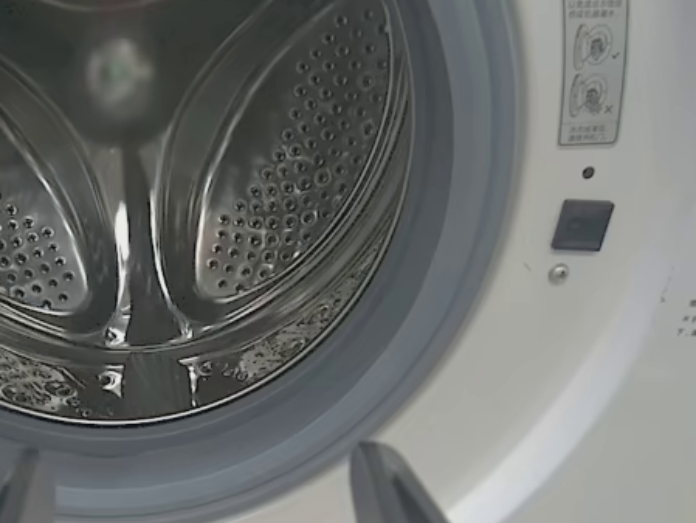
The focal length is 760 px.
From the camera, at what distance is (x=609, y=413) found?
386 mm

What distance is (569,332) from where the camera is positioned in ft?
1.209

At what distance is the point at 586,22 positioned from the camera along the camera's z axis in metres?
0.321

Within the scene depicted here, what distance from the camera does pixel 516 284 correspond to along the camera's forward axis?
363 mm

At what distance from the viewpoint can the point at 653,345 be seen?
0.373 meters

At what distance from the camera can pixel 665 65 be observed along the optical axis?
32.7 centimetres

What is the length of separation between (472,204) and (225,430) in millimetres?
159

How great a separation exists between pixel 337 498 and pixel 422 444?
0.178 ft

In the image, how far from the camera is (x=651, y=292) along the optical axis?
360 mm

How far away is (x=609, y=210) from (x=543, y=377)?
0.264 ft

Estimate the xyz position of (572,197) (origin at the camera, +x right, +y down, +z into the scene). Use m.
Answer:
(0.093, -0.025, 0.350)

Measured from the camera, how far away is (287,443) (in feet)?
1.233

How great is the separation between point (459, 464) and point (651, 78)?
186 mm

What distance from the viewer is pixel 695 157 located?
338mm

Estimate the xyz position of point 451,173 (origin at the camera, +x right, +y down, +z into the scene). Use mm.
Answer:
(41, -34, 329)

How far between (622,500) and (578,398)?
0.070m

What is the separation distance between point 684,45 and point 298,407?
21.4cm

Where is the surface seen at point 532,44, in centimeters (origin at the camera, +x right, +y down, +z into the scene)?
(6.8, -8.0, 31.9)
